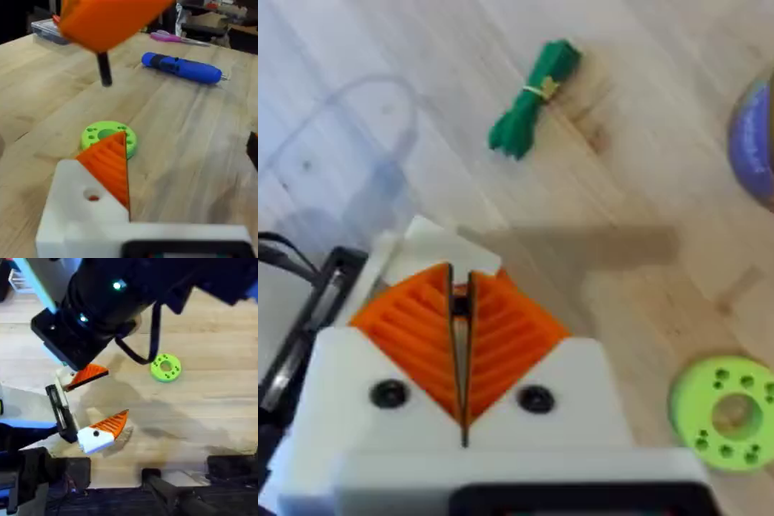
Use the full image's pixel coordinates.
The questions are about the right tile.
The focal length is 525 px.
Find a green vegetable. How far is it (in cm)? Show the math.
Position in the image: (535, 99)
Endpoints: (501, 151), (570, 43)
Size in pixels = sqrt((570 - 501)**2 + (151 - 43)**2) = 128 px
Real size ~ 9.7 cm
Depth = focal length * real size / size in pixels = 525 * 9.7 / 128 = 39.8 cm
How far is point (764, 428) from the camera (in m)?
0.40
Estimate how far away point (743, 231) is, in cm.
41.8
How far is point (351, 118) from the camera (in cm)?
45.1
